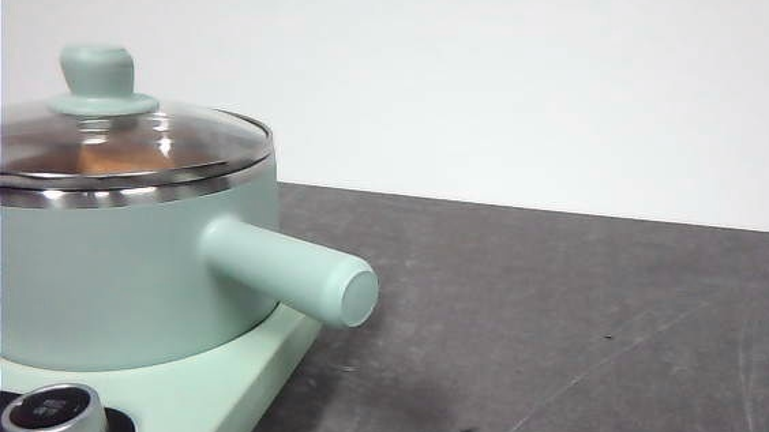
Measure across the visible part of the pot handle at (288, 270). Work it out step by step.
Physical span ≈ 2.7 cm
Edge pixels: (279, 299), (298, 240)
Span in the image = √((298 − 279)² + (299 − 240)²) = 62 px
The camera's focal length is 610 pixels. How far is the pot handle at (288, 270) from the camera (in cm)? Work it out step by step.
Distance = focal length × physical span / span in the image = 610 × 2.7 / 62 = 26.6 cm
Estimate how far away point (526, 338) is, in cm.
45.3
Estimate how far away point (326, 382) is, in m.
0.387
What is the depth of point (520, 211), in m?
0.713
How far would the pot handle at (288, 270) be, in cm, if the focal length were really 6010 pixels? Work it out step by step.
Distance = focal length × physical span / span in the image = 6010 × 2.7 / 62 = 261.7 cm
